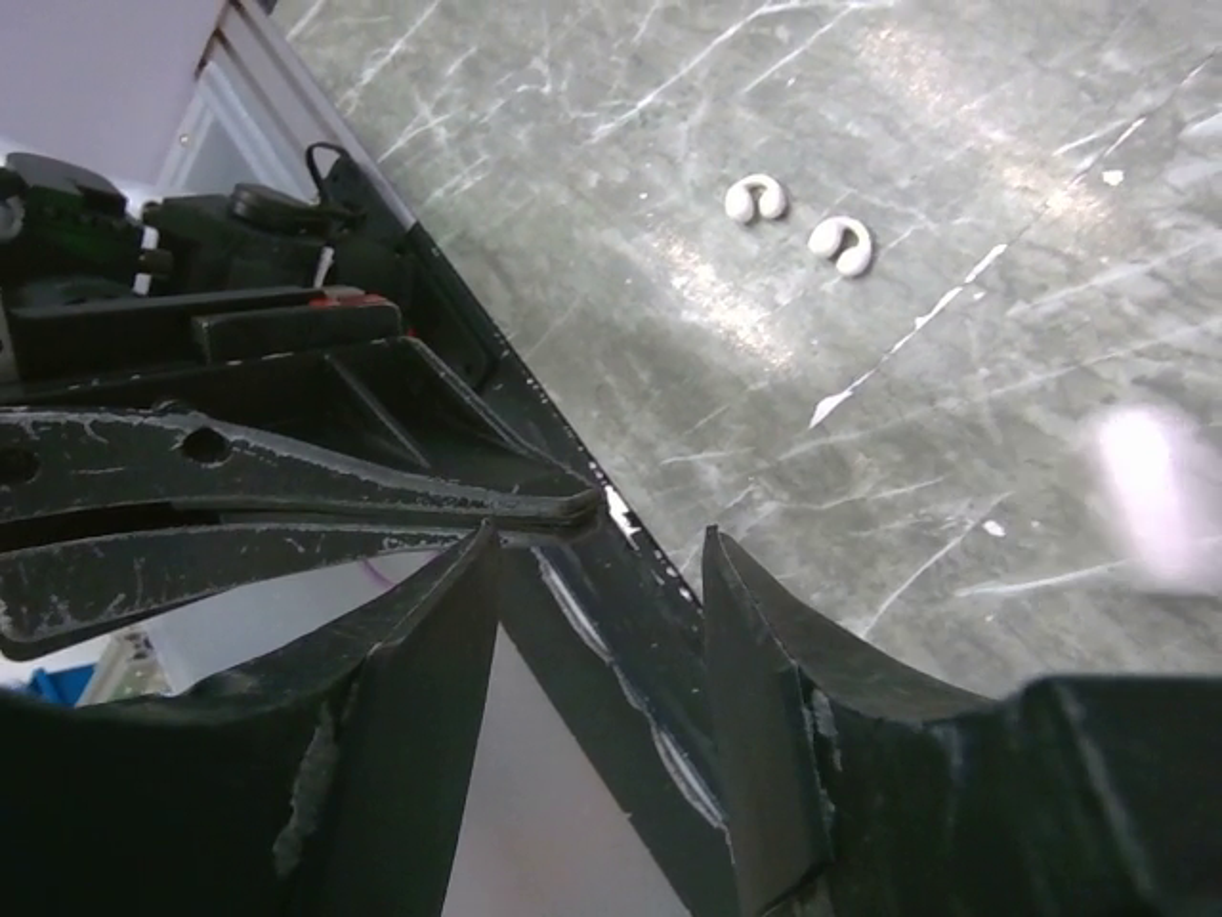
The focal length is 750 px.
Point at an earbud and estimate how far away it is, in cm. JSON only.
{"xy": [739, 199], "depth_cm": 35.2}
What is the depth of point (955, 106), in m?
0.310
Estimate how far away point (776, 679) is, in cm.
7.7
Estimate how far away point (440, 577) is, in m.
0.114
